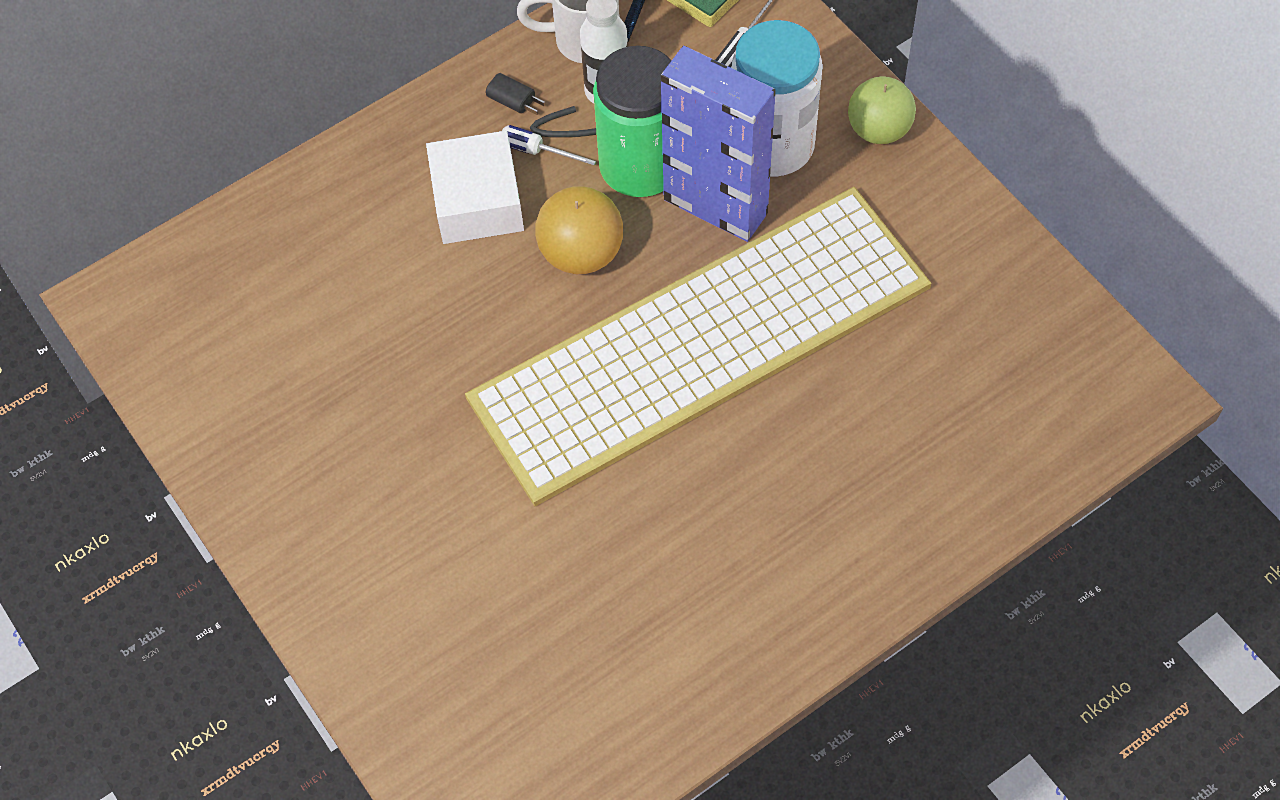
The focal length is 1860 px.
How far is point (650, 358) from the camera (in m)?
1.73
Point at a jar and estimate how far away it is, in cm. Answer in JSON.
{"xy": [793, 82], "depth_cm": 171.4}
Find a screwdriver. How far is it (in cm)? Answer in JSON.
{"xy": [535, 143], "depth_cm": 184.5}
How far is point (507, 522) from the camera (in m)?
1.68
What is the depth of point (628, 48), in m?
1.74
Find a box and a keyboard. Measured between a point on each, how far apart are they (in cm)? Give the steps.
Box: at (716, 142), depth ≈ 169.4 cm
Keyboard: at (695, 344), depth ≈ 173.7 cm
Gap in the image plane ≈ 18.3 cm
Depth gap = 173.7 - 169.4 = 4.3 cm
Total distance = √(gap in the image plane² + depth gap²) = √(18.3² + 4.3²) = 18.8 cm
